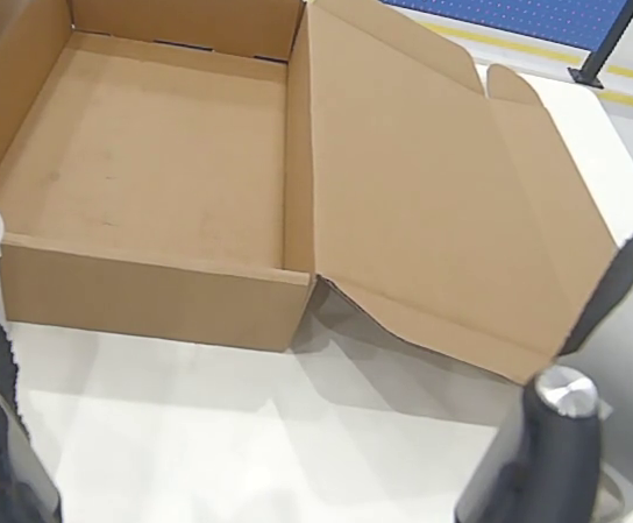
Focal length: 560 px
Query: Determine whether the spot at pixel [265, 313] is positioned at a distance of less than 19 inches from the camera.
Result: yep
Query: Determine whether the spot at pixel [310, 52] is positioned at a distance of less than 7.3 inches from the camera.
Result: nope
Query: Determine whether the spot at pixel [249, 55] is positioned at a distance of less than 36 inches from the camera.
Result: yep
